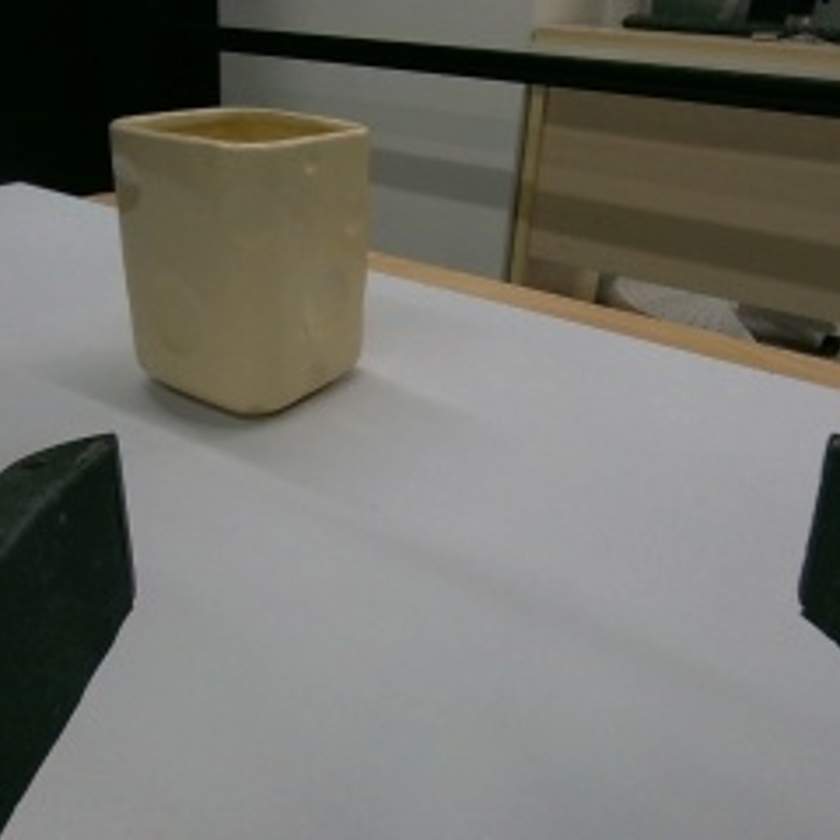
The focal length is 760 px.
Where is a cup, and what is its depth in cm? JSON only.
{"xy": [243, 180], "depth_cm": 26.2}
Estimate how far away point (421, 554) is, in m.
0.245
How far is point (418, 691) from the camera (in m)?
0.196
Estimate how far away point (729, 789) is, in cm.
17.5
